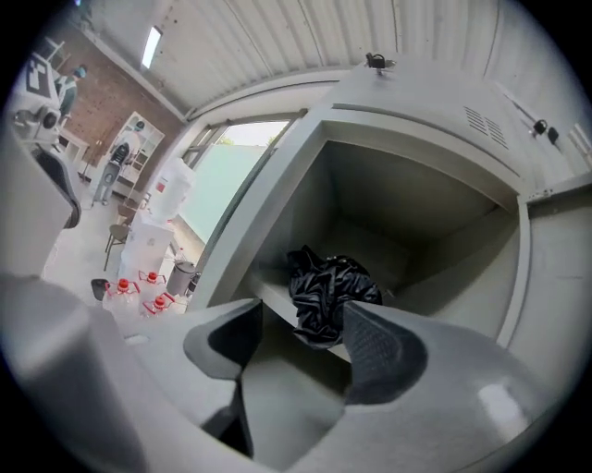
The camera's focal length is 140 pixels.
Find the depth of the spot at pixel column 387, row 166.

approximately 6.0 in

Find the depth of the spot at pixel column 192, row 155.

approximately 89.3 in

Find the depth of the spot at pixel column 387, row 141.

approximately 4.7 in

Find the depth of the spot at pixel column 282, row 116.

approximately 59.2 in

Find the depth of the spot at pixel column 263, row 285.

approximately 6.7 in

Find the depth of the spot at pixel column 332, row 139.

approximately 6.1 in

